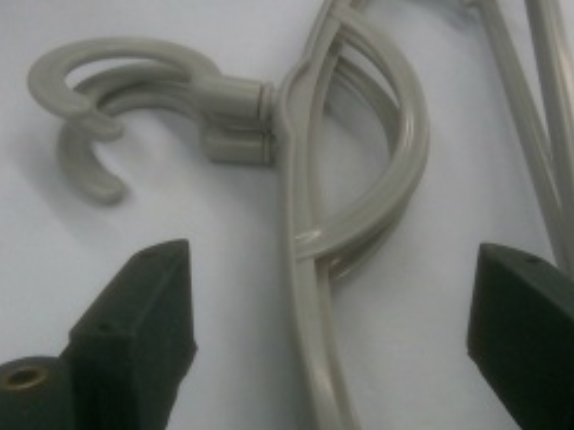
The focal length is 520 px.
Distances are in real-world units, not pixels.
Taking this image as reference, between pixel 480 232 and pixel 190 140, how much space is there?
0.120m

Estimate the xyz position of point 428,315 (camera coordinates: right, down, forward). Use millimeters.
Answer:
(49, 35, 175)

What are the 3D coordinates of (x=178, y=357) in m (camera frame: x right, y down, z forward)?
(-0.019, 0.025, 0.088)

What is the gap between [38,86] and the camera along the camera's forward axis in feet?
0.600

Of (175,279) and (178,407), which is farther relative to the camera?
(178,407)

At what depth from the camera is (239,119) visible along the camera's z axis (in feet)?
0.638

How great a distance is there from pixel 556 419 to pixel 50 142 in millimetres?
190

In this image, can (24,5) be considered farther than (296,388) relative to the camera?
Yes

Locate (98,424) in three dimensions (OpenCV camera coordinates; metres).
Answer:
(-0.026, 0.028, 0.068)

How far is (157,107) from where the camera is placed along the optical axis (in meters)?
0.217

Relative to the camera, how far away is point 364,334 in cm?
16.9

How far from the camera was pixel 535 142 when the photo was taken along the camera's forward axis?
21.1 centimetres

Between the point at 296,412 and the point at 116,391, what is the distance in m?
0.094

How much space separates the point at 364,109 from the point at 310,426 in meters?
0.140

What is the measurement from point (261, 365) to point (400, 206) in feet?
0.235

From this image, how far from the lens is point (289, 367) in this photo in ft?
0.521

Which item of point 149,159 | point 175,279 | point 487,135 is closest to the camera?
point 175,279

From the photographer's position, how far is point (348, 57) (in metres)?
0.241

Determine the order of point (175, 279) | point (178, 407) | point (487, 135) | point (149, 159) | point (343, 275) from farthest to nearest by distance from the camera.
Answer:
point (487, 135) → point (149, 159) → point (343, 275) → point (178, 407) → point (175, 279)

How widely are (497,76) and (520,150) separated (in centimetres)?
4.9

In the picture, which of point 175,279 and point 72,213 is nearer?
point 175,279

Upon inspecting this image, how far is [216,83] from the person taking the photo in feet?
0.637

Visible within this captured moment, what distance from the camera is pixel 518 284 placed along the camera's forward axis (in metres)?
0.085
